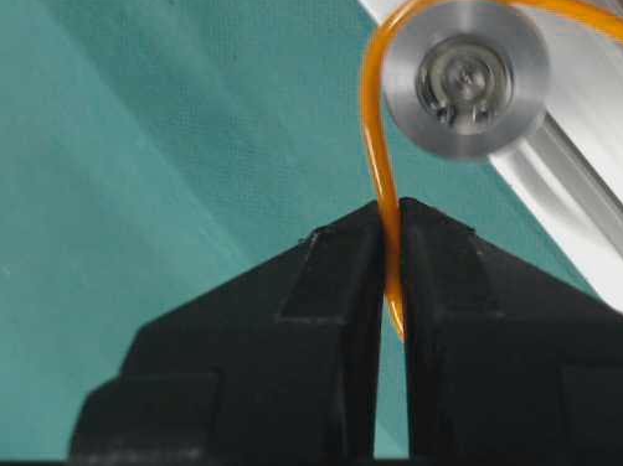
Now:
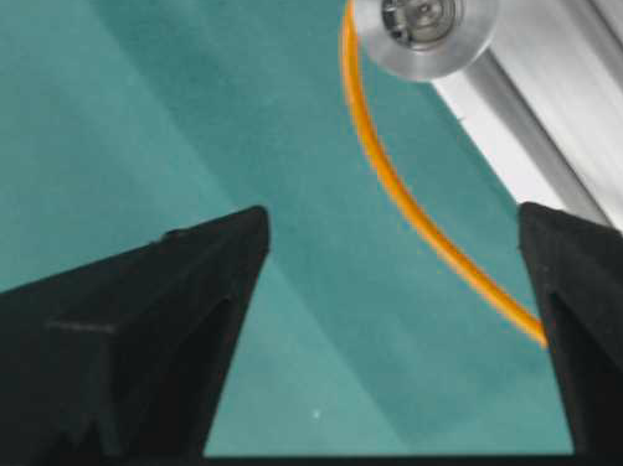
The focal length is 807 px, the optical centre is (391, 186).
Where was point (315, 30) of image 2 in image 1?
[338, 82]
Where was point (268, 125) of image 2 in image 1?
[291, 185]
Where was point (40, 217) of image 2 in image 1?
[52, 289]
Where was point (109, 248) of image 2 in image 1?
[127, 319]
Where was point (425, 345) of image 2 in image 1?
hidden
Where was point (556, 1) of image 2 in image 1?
[610, 50]
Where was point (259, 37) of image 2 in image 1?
[277, 92]
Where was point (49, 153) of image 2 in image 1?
[57, 221]
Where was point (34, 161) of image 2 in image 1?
[41, 231]
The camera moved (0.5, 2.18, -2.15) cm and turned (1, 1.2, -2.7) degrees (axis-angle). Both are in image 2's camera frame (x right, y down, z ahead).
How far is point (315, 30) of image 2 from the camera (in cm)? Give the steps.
Same point in image 1: (338, 82)
Lens distortion: small
Without the rotation = (338, 82) rotated by (-1, -1.2, 2.7) degrees = (326, 93)
Parallax in y = 93 − 30 = 63 px
Pixels from centre = 93 − 186 = -93 px
Depth = (focal length × move down − pixels from centre × move ahead) ÷ parallax = (807 × 2.18 − (-93) × (-2.15)) ÷ 63 = (1759.26 − 199.95) ÷ 63 = 1559.31 ÷ 63 = 24.8 cm
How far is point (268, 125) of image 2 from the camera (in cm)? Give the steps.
Same point in image 1: (291, 185)
Lens distortion: small
Without the rotation = (291, 185) rotated by (-1, -1.2, 2.7) degrees = (274, 194)
Parallax in y = 194 − 125 = 69 px
Pixels from centre = 194 − 186 = 8 px
Depth = (focal length × move down − pixels from centre × move ahead) ÷ parallax = (807 × 2.18 − 8 × (-2.15)) ÷ 69 = (1759.26 − (-17.2)) ÷ 69 = 1776.46 ÷ 69 = 25.7 cm
